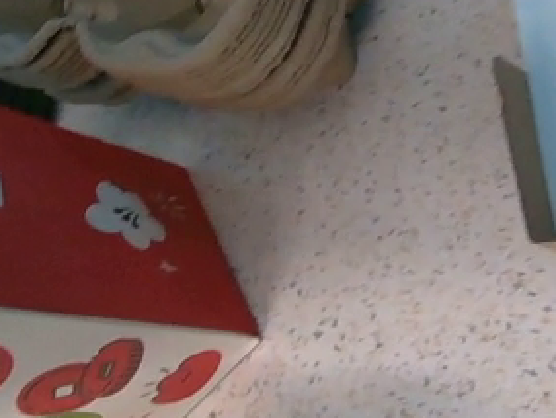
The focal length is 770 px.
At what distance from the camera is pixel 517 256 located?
0.873 feet

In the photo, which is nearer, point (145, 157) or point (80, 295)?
point (80, 295)

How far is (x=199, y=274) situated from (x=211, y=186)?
0.194ft

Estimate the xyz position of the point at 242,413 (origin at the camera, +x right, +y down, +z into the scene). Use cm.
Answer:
(-1.4, 8.9, 34.6)

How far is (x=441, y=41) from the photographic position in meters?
0.31

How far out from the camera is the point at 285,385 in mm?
332

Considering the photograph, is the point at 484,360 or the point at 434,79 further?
the point at 434,79

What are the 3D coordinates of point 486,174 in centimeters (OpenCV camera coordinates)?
(7.9, -1.3, 28.1)

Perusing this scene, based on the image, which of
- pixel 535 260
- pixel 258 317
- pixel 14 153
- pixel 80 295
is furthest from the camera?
pixel 258 317

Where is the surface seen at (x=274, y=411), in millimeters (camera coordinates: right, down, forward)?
(-1, 86, 334)

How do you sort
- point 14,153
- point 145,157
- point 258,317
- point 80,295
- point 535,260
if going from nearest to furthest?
point 535,260 → point 80,295 → point 14,153 → point 258,317 → point 145,157

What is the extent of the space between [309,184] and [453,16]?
97 mm

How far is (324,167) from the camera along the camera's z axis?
0.34 metres

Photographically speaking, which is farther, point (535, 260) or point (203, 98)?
point (203, 98)

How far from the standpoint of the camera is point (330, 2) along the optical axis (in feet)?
0.93

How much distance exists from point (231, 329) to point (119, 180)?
0.08 metres

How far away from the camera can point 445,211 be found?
0.954 feet

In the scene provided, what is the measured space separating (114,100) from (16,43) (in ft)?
0.17

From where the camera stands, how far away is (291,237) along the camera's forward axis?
13.58 inches

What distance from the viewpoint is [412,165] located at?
0.31 meters

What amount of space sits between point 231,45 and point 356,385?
14.1 cm

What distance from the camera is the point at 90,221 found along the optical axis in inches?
12.67

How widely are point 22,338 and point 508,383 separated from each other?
0.552ft
